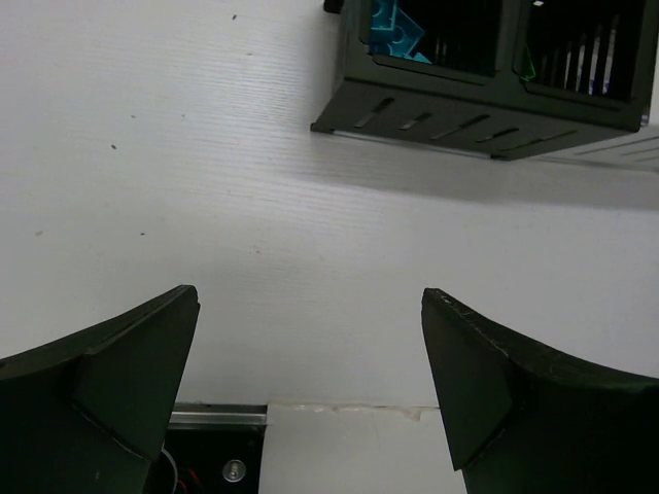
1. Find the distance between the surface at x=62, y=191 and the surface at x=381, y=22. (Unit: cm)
27.0 cm
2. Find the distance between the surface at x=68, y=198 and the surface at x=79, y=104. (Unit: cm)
7.3 cm
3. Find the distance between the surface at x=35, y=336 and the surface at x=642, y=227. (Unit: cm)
56.5 cm
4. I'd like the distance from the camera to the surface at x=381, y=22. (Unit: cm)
27.6 cm
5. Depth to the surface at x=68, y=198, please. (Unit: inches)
12.3 in
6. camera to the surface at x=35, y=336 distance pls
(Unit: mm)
317 mm
